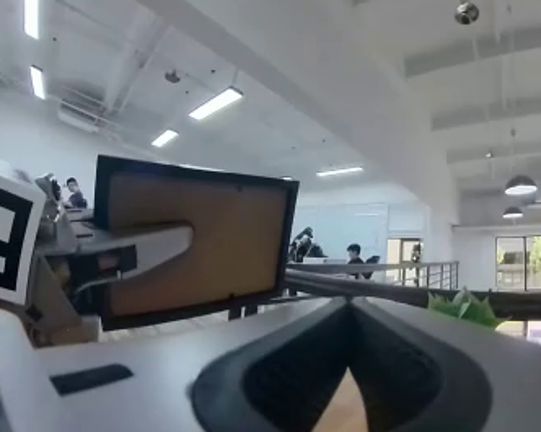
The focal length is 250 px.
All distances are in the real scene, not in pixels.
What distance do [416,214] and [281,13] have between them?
460.1 centimetres

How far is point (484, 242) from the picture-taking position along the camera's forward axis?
4172 millimetres

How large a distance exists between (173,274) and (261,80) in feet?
5.256

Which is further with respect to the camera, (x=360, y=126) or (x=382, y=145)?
(x=382, y=145)

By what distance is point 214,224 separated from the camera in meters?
0.235

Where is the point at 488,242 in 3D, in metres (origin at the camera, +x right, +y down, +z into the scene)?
(4.730, 0.771, 4.122)

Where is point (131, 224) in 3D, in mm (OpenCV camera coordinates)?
(-109, 8, 193)

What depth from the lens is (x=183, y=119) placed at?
16.890 ft

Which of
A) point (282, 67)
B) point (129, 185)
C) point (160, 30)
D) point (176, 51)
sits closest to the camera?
point (129, 185)

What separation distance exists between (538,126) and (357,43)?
376.3cm

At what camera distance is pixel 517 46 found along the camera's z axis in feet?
4.816

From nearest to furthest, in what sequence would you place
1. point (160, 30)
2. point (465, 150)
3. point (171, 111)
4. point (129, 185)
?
1. point (129, 185)
2. point (160, 30)
3. point (465, 150)
4. point (171, 111)

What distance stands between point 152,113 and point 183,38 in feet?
8.709

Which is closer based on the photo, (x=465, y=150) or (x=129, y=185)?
(x=129, y=185)

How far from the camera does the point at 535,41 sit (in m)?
1.289

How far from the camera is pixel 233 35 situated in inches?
46.29

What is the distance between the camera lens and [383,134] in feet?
7.751

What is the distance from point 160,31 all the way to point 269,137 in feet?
10.117

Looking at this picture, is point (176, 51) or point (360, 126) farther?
point (176, 51)

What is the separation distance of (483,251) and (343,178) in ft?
12.260

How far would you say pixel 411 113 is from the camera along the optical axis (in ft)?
9.636

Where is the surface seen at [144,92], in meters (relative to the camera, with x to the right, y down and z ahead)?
(-2.501, -2.203, 4.331)

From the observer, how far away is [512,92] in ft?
7.192
